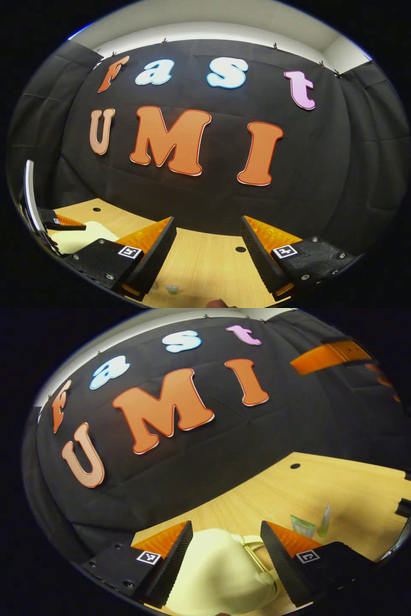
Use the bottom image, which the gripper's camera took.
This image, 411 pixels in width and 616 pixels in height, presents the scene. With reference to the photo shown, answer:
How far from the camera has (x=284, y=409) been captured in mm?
584

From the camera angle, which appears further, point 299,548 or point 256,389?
point 256,389

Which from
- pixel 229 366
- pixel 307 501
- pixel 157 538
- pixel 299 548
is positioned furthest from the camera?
pixel 229 366

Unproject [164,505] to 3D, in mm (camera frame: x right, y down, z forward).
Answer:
(-207, 239, 633)

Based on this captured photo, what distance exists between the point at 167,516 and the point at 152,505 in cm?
10.1

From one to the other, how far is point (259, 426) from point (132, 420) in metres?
0.566

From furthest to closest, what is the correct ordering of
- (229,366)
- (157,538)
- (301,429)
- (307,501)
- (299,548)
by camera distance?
(301,429) → (229,366) → (307,501) → (157,538) → (299,548)

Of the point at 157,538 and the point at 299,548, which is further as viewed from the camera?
the point at 157,538

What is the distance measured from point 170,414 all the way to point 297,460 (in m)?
0.648

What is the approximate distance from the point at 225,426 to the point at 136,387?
1.498 feet

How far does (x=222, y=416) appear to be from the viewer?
0.554 meters

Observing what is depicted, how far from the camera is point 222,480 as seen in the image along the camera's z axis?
2.098ft

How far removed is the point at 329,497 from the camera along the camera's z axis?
0.957 feet

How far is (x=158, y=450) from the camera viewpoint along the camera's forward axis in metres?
0.554

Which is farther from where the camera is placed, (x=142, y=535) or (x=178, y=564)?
(x=142, y=535)

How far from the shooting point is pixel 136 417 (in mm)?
495

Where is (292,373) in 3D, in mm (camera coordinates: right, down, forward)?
(482, -611, 520)

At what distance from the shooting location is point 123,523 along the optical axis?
0.643 metres

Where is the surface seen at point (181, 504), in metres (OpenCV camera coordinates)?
(-0.126, 0.238, 0.646)

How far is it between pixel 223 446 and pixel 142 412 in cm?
39.3

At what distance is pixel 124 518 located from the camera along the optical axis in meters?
0.632

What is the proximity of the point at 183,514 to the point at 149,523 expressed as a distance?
0.724ft

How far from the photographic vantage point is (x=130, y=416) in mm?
490
